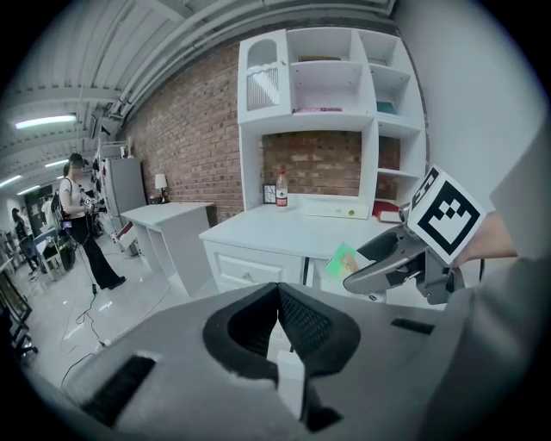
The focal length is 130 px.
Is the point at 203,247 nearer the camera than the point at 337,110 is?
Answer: No
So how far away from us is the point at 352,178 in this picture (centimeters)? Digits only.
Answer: 81.3
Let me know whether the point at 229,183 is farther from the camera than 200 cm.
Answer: No
